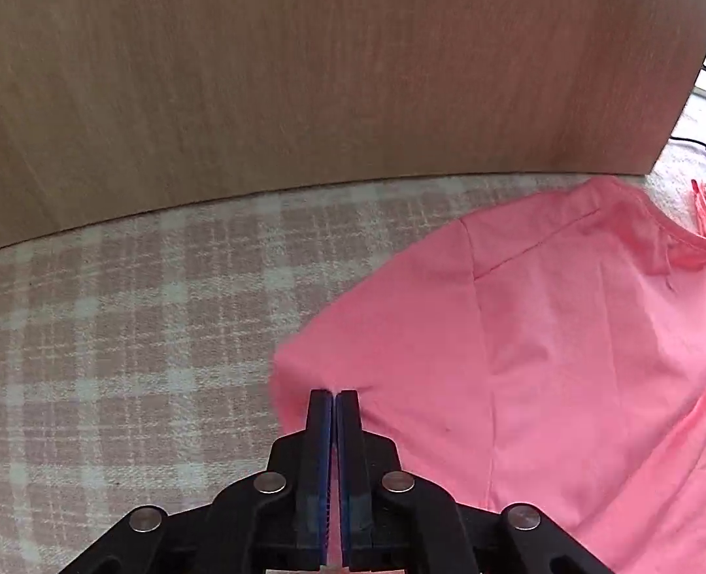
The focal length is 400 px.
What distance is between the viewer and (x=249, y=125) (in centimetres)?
15.7

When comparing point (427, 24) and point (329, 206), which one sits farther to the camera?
point (329, 206)

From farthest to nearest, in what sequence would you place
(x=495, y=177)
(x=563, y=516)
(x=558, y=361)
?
(x=495, y=177) > (x=558, y=361) > (x=563, y=516)

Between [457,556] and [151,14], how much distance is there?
0.570 feet

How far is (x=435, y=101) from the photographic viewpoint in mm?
163

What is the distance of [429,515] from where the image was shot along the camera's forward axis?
61mm

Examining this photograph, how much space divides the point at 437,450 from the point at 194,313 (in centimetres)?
11.5

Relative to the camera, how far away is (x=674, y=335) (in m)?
0.163

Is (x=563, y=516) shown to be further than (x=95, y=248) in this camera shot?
No

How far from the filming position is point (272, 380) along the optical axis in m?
0.150

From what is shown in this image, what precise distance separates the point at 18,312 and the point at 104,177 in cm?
8.6

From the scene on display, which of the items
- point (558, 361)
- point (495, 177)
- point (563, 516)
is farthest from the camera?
point (495, 177)

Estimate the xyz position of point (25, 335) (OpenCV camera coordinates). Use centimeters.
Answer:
(-16.3, 2.3, 15.1)

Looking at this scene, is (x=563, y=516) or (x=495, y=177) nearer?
(x=563, y=516)

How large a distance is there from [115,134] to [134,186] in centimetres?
3.1

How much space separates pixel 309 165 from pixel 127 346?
0.117 metres

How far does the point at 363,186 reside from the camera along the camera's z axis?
0.640 feet

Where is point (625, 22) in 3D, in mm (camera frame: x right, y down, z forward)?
(132, -128, 128)

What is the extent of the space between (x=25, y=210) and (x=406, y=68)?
0.200 metres

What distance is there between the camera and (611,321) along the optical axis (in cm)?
17.0

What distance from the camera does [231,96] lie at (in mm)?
144

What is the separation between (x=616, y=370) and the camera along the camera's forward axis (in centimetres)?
16.0

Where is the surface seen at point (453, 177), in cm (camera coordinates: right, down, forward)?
(5.3, -5.8, 20.2)
